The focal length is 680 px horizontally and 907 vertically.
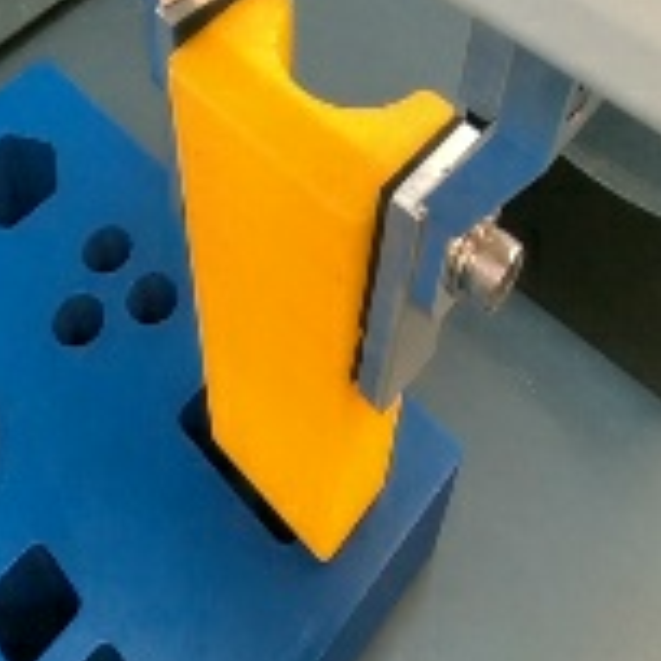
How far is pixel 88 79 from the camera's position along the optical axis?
37.1 centimetres

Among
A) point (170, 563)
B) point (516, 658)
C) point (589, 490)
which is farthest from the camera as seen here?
point (589, 490)

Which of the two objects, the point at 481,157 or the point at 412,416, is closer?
the point at 481,157

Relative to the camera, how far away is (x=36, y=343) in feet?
0.72

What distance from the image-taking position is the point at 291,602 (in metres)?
0.18

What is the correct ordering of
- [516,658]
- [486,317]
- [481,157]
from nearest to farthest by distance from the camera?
[481,157], [516,658], [486,317]

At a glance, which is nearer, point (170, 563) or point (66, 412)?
point (170, 563)

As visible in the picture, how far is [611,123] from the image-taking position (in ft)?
1.15

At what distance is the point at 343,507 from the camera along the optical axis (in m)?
0.17

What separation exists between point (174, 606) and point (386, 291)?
0.10 meters

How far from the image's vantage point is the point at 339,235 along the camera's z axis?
114 mm

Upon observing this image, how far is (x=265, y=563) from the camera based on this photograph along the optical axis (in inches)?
7.40

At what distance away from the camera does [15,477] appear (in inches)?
7.69

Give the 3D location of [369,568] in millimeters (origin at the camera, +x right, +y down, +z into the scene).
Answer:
(11, 50, 189)

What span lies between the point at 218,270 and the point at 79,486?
0.283ft

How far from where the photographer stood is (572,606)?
240mm

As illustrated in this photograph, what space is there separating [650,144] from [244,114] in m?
0.28

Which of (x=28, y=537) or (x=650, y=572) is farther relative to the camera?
(x=650, y=572)

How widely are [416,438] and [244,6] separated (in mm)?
114

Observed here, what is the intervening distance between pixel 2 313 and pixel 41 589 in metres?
0.08

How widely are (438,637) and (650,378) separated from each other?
4.81 inches

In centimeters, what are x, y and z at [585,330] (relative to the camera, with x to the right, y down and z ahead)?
(10.5, 0.1, 29.5)

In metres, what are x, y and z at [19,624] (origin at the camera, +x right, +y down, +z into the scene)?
(-0.096, 0.068, 0.195)
